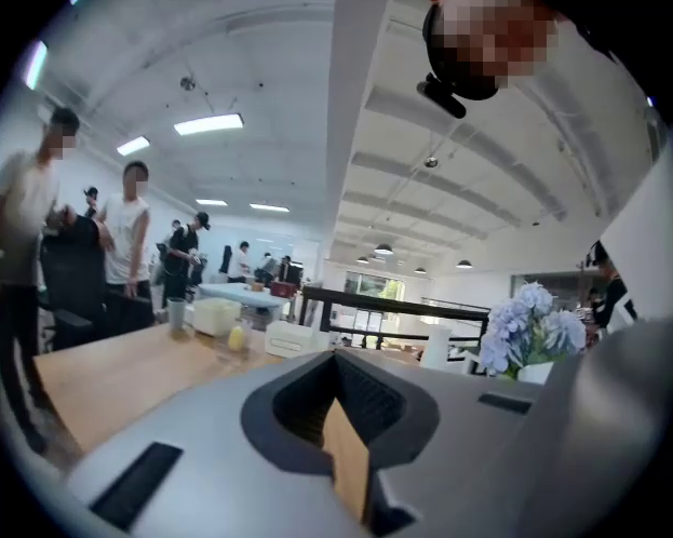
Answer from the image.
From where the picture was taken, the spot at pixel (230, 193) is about 5.12 m away.
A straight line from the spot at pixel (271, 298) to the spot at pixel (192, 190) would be 6.14 m long.
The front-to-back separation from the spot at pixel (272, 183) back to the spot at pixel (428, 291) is 1.58 m.
